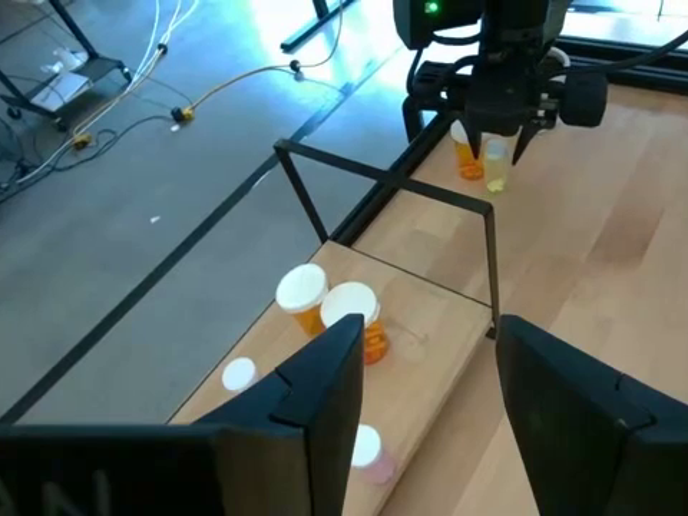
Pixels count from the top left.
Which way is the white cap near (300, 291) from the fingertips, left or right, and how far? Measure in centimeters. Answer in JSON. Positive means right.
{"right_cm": -8.2}
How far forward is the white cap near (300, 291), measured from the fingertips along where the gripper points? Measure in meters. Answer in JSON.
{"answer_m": 0.250}
